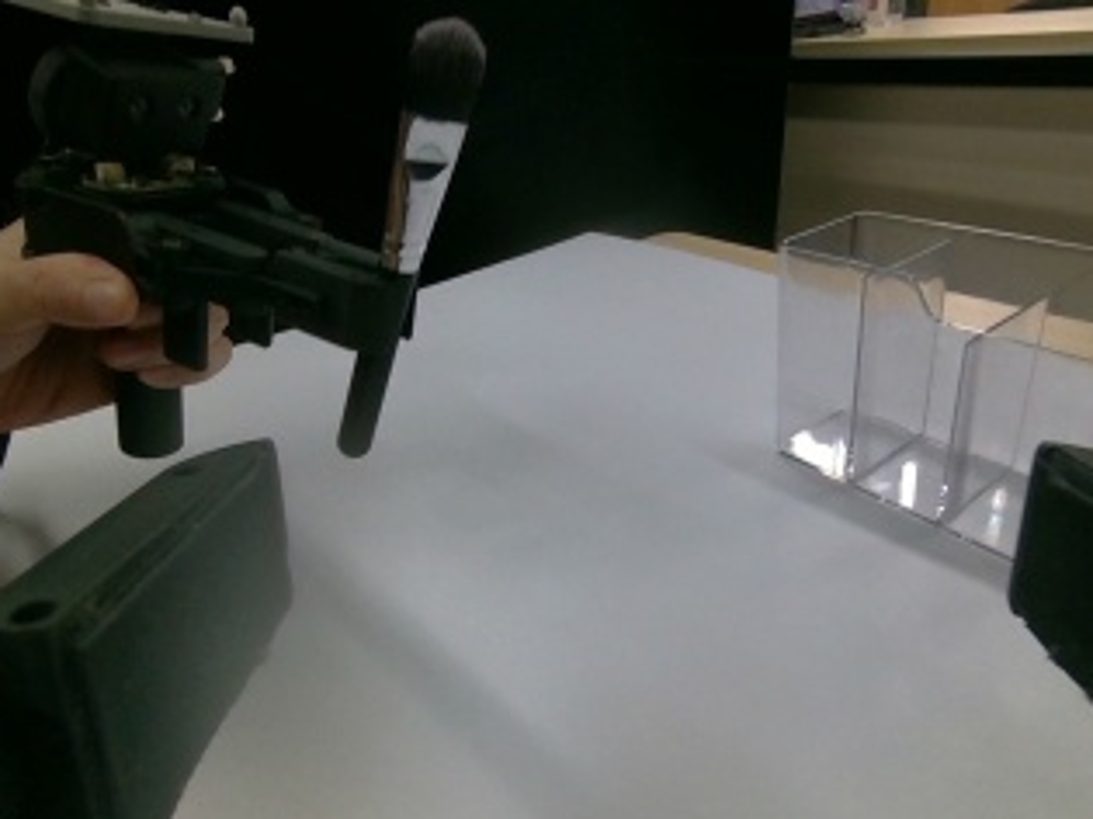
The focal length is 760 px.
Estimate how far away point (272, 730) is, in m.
0.246
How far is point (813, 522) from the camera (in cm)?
30.8
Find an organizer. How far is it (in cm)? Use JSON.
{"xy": [969, 376], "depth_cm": 25.8}
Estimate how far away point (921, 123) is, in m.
1.502
